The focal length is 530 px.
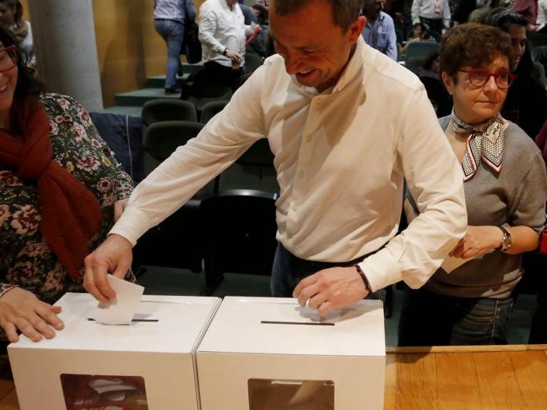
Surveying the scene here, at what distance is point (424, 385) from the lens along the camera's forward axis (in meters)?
1.22

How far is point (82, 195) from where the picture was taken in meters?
1.45

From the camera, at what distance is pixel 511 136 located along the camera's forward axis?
4.49 feet

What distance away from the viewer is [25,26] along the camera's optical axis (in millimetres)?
5017

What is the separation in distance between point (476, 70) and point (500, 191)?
1.11ft

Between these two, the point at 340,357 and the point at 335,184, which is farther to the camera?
the point at 335,184

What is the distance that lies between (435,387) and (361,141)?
60cm

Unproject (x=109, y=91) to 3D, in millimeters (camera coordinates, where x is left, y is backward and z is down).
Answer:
(2028, -6939, -1438)

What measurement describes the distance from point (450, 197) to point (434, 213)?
0.05 m

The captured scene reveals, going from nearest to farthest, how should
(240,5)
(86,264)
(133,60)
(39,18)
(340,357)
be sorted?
(340,357)
(86,264)
(39,18)
(240,5)
(133,60)

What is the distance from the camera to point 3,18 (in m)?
4.75

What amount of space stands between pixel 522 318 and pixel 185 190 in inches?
83.7

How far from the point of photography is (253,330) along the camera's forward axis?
1047mm

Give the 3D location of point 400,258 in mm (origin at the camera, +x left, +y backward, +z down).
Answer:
(-261, -1056, 109)

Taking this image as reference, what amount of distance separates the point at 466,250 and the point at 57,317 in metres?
0.90

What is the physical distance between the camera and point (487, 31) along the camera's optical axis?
1.35m

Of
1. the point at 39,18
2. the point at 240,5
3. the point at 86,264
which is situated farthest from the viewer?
the point at 240,5

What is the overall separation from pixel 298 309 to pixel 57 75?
172 inches

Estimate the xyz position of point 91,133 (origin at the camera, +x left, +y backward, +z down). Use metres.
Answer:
(0.52, -1.62, -0.21)

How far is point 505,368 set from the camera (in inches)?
49.4

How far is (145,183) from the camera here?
4.23ft

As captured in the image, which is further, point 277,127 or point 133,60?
point 133,60

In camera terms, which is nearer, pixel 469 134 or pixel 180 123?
pixel 469 134
